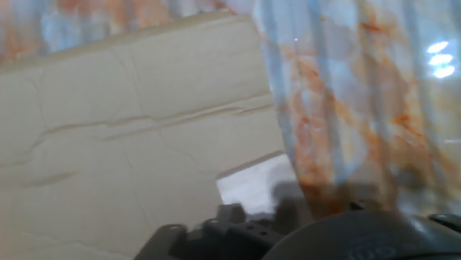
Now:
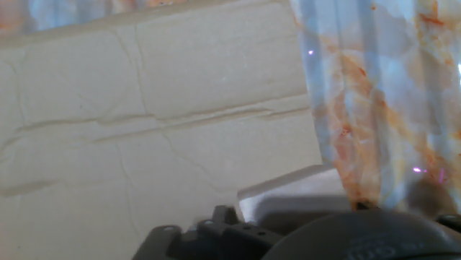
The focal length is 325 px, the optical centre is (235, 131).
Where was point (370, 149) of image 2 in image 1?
[323, 135]
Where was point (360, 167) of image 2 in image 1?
[316, 150]
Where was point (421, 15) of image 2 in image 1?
[362, 24]
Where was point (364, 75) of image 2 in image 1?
[316, 76]
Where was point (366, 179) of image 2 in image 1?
[321, 159]
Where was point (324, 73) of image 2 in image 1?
[284, 75]
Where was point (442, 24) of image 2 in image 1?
[380, 30]
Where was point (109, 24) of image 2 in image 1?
[109, 44]
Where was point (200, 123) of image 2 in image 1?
[186, 121]
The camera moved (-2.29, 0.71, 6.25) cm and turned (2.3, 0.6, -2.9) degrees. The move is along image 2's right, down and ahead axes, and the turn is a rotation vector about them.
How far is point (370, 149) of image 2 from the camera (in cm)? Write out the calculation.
Same point in image 1: (323, 135)
Lens distortion: small
With the camera's turn undone = (323, 135) rotated by (-2.3, -0.6, 2.9) degrees = (319, 152)
Parallax in x = 319 - 370 = -51 px
Pixels from centre = 319 - 235 = 84 px
Depth = (focal length × move right - pixels from centre × move ahead) / parallax = (325 × (-2.29) - 84 × 6.25) / (-51) = (-744.25 - 525) / (-51) = -1269.25 / (-51) = 24.9 cm
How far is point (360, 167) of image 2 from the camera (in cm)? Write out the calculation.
Same point in image 1: (316, 150)
Lens distortion: small
With the camera's turn undone = (316, 150) rotated by (-2.3, -0.6, 2.9) degrees = (311, 167)
Parallax in x = 311 - 360 = -49 px
Pixels from centre = 311 - 235 = 76 px
Depth = (focal length × move right - pixels from centre × move ahead) / parallax = (325 × (-2.29) - 76 × 6.25) / (-49) = (-744.25 - 475) / (-49) = -1219.25 / (-49) = 24.9 cm
